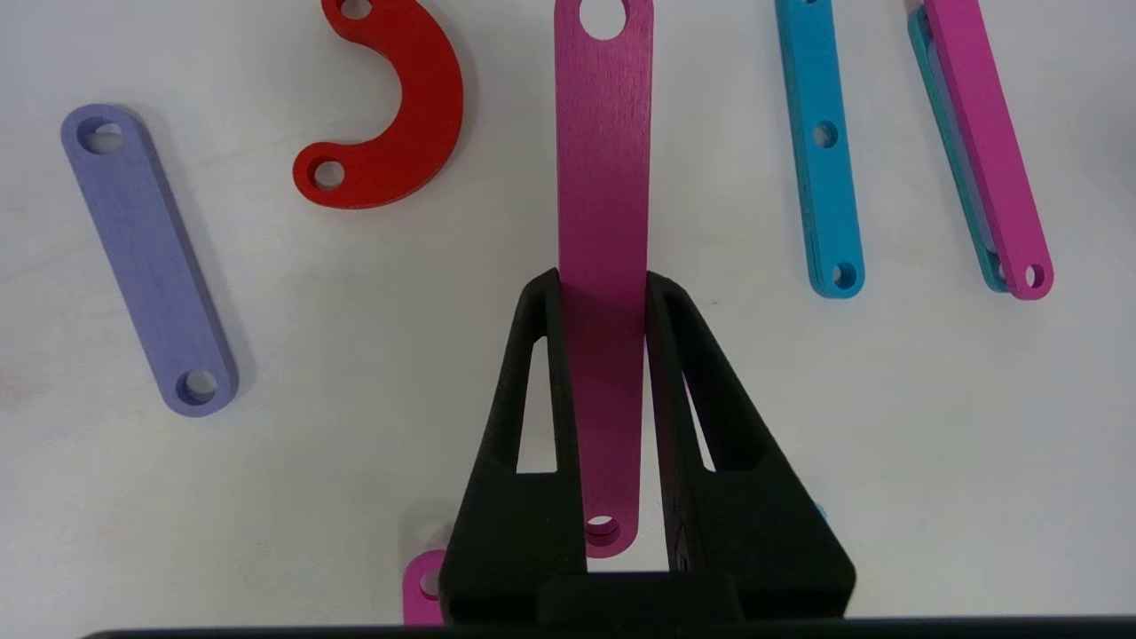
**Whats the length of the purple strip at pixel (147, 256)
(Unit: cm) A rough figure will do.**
9 centimeters.

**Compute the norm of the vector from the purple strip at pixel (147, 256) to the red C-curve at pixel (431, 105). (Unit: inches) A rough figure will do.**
3 inches.

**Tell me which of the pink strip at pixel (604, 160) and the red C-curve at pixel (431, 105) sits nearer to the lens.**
The pink strip.

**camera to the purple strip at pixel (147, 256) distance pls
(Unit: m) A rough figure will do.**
0.15 meters.

